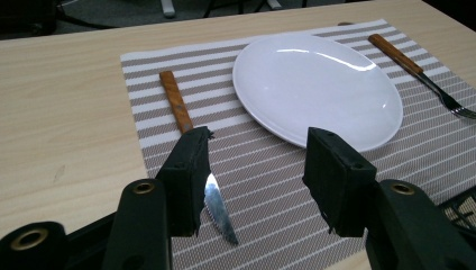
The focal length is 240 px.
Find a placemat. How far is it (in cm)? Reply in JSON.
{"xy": [427, 158], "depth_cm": 26.0}
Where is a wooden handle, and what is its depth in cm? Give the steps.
Pixel: (377, 41)
Opposite edges: (370, 35), (418, 72)
Apparent span = √((418 - 370)² + (72 - 35)²) = 61 px
Actual span ≈ 9.5 cm
Depth = focal length · actual span / apparent span = 240 · 9.5 / 61 = 37.4 cm
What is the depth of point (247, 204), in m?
0.210
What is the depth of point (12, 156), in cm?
21.4
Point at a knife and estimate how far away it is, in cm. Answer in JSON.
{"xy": [213, 199], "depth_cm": 20.7}
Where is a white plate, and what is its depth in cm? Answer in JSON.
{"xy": [308, 82], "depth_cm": 30.7}
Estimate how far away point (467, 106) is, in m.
0.319
